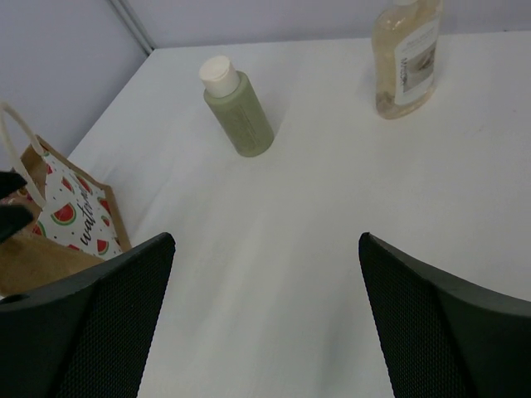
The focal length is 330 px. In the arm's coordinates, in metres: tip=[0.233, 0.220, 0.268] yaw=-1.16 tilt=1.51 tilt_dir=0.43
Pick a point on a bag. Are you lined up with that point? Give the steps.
Bag: pixel (76, 231)
Spot straight below the gripper: (350, 345)
Offset right in the image ≈ -0.325 m
Offset up in the image ≈ 0.144 m
Image right, in the arm's axes = (cos(yaw), sin(yaw)) = (cos(-1.16), sin(-1.16)) = (0.399, -0.917)
Image up, in the arm's axes = (-sin(yaw), cos(yaw)) = (0.917, 0.399)
Move = offset right * image right + offset up * image up = -0.325 * (0.399, -0.917) + 0.144 * (0.917, 0.399) = (0.002, 0.355) m
New position = tip + move = (0.233, 0.220) + (0.002, 0.355) = (0.235, 0.575) m
Length of the move = sqrt(0.002^2 + 0.355^2) = 0.355 m
Lined up (within 0.02 m)? 0.355 >= 0.02, so no
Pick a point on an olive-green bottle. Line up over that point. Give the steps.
Olive-green bottle: pixel (229, 94)
Spot straight below the gripper: (350, 345)
Offset right in the image ≈ -0.101 m
Offset up in the image ≈ 0.305 m
Image right, in the arm's axes = (cos(yaw), sin(yaw)) = (cos(-1.16), sin(-1.16)) = (0.399, -0.917)
Image up, in the arm's axes = (-sin(yaw), cos(yaw)) = (0.917, 0.399)
Move = offset right * image right + offset up * image up = -0.101 * (0.399, -0.917) + 0.305 * (0.917, 0.399) = (0.239, 0.214) m
New position = tip + move = (0.233, 0.220) + (0.239, 0.214) = (0.472, 0.434) m
Length of the move = sqrt(0.239^2 + 0.214^2) = 0.321 m
Lined up before moving (within 0.02 m)? 0.321 >= 0.02, so no
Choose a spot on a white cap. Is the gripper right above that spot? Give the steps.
White cap: pixel (220, 78)
Spot straight below the gripper: (350, 345)
Offset right in the image ≈ -0.101 m
Offset up in the image ≈ 0.306 m
Image right, in the arm's axes = (cos(yaw), sin(yaw)) = (cos(-1.16), sin(-1.16)) = (0.399, -0.917)
Image up, in the arm's axes = (-sin(yaw), cos(yaw)) = (0.917, 0.399)
Move = offset right * image right + offset up * image up = -0.101 * (0.399, -0.917) + 0.306 * (0.917, 0.399) = (0.240, 0.215) m
New position = tip + move = (0.233, 0.220) + (0.240, 0.215) = (0.473, 0.435) m
Length of the move = sqrt(0.240^2 + 0.215^2) = 0.322 m
Lined up (within 0.02 m)? 0.322 >= 0.02, so no
